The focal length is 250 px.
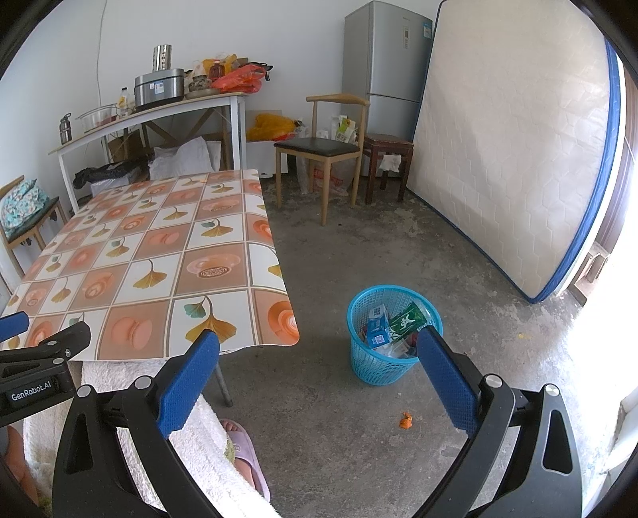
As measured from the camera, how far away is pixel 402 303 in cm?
67.3

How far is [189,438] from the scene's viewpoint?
17.7 cm

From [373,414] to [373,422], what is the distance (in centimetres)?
2.3

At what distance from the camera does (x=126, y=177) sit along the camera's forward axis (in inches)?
40.98

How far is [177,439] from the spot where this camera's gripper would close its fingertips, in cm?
19.2

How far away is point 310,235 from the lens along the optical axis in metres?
1.260

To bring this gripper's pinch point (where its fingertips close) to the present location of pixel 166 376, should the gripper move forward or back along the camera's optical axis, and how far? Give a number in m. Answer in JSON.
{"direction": "back", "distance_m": 0.060}

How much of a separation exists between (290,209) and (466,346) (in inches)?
47.90

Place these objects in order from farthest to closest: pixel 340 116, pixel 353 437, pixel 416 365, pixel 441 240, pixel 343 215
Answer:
pixel 340 116
pixel 343 215
pixel 441 240
pixel 416 365
pixel 353 437

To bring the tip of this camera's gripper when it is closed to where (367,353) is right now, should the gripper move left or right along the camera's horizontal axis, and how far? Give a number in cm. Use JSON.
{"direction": "right", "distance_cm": 11.6}

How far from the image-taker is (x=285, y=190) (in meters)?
1.715

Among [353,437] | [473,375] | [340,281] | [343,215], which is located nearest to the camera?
[473,375]

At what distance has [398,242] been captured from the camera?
1.242 metres

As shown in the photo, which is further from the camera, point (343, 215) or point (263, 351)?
point (343, 215)

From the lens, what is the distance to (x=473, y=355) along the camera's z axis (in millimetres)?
699

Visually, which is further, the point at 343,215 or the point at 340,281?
the point at 343,215

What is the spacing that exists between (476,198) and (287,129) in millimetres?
1588

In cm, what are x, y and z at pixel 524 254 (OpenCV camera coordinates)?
(105.8, -4.2, 91.2)

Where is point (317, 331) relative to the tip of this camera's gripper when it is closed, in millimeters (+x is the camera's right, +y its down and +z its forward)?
(4, 191, 668)

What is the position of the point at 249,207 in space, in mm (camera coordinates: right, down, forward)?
(-128, -107, 449)

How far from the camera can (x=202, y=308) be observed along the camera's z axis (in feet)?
0.795

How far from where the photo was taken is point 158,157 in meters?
1.280

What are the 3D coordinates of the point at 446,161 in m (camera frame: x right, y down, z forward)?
(0.879, -0.686, 1.389)

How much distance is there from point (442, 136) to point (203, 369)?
72.38 inches

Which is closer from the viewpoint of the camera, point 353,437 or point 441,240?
point 353,437

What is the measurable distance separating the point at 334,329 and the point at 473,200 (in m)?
1.144

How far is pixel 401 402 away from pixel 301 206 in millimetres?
1252
